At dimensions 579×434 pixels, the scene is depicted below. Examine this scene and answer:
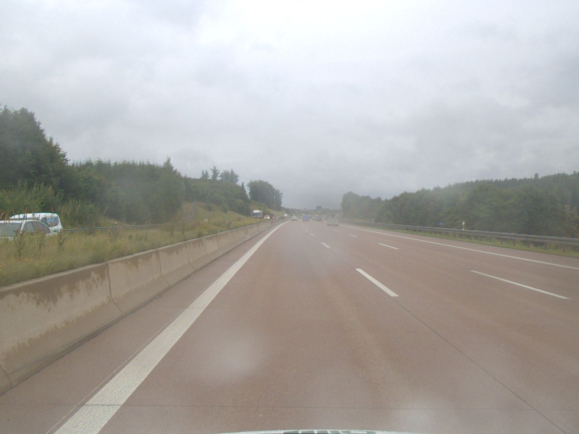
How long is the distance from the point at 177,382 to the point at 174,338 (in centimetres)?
193

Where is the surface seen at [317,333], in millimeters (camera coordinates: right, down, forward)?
(371, 1470, 7715)

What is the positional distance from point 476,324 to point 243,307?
3.75 metres

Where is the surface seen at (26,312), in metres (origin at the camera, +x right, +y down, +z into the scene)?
(-2.61, 0.90, 5.84)

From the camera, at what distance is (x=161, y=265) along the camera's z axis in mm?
12006

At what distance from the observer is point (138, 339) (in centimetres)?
727

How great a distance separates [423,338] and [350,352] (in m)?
1.25

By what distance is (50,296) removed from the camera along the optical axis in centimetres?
642

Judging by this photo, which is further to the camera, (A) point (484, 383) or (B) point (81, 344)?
(B) point (81, 344)

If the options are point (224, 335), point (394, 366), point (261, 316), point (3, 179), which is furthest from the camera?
point (3, 179)

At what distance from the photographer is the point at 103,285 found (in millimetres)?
8248

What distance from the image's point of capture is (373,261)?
2026 cm

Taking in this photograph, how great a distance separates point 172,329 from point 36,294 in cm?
225

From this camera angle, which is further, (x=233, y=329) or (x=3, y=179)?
(x=3, y=179)

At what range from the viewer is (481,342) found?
7.27 metres

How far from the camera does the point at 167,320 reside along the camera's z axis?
852cm

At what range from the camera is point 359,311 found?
376 inches

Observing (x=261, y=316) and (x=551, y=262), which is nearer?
(x=261, y=316)

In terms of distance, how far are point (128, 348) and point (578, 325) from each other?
6.44 m

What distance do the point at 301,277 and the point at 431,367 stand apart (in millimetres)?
8690

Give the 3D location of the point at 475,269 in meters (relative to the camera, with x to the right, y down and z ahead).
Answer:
(5.63, 1.52, 17.61)

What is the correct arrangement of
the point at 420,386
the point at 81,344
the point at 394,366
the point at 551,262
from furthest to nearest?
1. the point at 551,262
2. the point at 81,344
3. the point at 394,366
4. the point at 420,386

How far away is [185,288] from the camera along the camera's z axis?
1222cm
